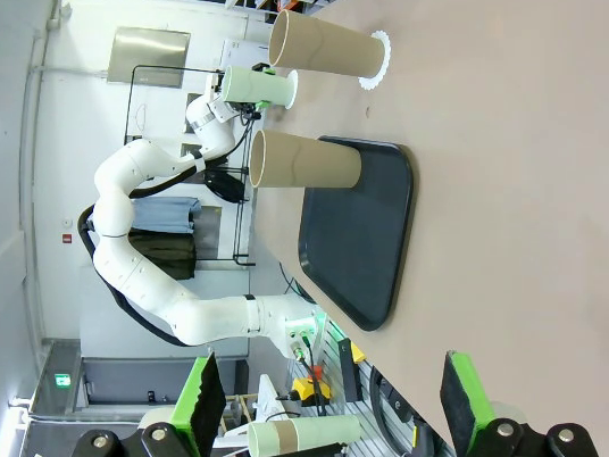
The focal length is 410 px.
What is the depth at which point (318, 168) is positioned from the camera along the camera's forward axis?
0.59 metres

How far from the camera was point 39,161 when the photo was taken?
11.997 feet

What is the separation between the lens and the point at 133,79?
380.2 cm

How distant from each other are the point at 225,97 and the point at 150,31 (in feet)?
11.90

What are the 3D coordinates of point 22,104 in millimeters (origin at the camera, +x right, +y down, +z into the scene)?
(-2718, -1229, 3181)

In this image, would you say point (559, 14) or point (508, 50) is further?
point (508, 50)

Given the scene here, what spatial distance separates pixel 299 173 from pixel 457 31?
0.29 meters

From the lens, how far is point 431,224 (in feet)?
1.54

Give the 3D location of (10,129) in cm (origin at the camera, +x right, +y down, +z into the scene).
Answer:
(-267.1, -93.8, 299.7)

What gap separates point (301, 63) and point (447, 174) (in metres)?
0.26

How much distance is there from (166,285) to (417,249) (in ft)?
2.29

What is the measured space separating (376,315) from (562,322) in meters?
0.30

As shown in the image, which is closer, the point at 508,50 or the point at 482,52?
the point at 508,50

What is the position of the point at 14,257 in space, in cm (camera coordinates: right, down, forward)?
(-276.3, 23.0, 322.4)

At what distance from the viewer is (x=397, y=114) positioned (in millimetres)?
539

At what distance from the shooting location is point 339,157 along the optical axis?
0.61 metres

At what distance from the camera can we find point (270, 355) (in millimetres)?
4048

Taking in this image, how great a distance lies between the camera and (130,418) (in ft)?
12.85

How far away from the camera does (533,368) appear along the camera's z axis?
313 mm

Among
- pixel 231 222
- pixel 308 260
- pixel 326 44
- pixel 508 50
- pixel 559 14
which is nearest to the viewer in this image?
pixel 559 14

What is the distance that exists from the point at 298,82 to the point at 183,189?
362.1 cm

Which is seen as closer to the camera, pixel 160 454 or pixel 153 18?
pixel 160 454

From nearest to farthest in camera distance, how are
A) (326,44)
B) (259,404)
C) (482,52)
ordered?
(482,52) → (326,44) → (259,404)
